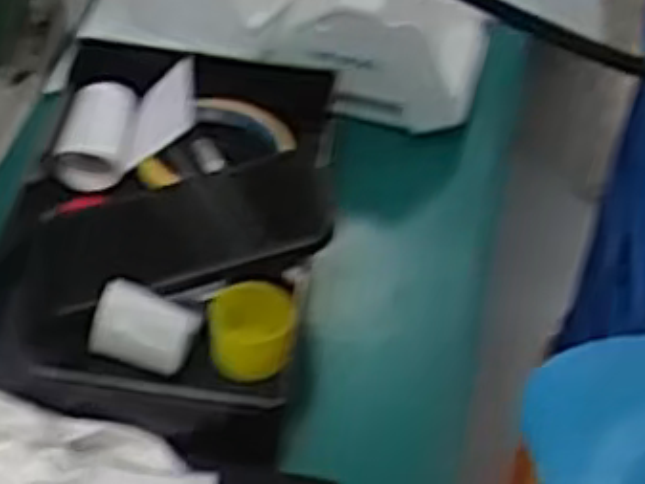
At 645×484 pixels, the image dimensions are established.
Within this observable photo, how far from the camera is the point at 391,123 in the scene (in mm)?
764

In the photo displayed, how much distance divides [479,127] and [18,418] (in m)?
0.356

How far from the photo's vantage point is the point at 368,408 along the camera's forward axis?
2.243 ft

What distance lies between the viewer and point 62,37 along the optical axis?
79.8 centimetres

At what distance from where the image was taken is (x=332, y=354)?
66.6 cm

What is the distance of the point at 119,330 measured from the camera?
1.921 feet

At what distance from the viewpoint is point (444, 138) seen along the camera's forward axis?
0.758m

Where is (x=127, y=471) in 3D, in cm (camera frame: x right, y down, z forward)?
(-9.0, 10.6, 54.2)

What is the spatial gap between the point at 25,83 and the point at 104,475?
32.1 centimetres

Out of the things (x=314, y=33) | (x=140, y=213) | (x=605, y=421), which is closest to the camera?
(x=605, y=421)

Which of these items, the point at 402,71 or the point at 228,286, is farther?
the point at 402,71

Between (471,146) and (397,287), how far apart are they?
12.0cm

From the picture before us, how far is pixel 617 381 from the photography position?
44.2cm

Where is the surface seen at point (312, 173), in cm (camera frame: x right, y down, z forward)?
(-0.5, -3.8, 66.6)

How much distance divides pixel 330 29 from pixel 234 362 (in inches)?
9.19

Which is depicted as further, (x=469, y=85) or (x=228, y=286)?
(x=469, y=85)

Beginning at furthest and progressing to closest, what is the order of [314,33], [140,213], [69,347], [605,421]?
1. [314,33]
2. [140,213]
3. [69,347]
4. [605,421]

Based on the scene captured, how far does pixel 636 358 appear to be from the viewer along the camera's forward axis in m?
0.443

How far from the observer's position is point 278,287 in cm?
60.9

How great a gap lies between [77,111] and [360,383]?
0.784 feet

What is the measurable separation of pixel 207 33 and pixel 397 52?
153mm

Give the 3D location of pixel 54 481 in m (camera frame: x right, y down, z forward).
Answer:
(-0.121, 0.108, 0.530)

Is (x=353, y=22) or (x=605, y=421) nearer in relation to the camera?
(x=605, y=421)
